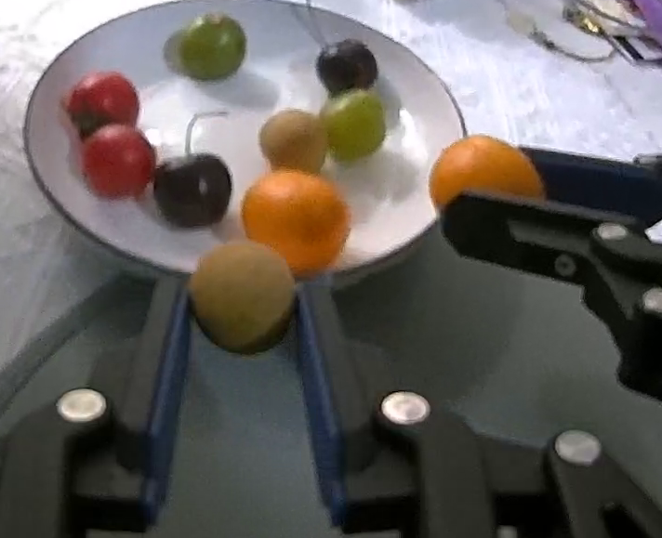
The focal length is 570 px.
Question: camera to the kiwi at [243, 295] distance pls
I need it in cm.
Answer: That's 11.6 centimetres.

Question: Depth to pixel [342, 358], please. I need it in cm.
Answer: Depth: 9.8 centimetres.

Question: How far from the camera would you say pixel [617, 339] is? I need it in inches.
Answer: It's roughly 4.0 inches from the lens.

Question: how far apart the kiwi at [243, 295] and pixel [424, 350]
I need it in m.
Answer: 0.100 metres

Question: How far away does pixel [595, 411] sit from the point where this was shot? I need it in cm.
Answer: 19.6 centimetres from the camera.

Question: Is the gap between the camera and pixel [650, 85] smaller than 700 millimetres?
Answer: Yep

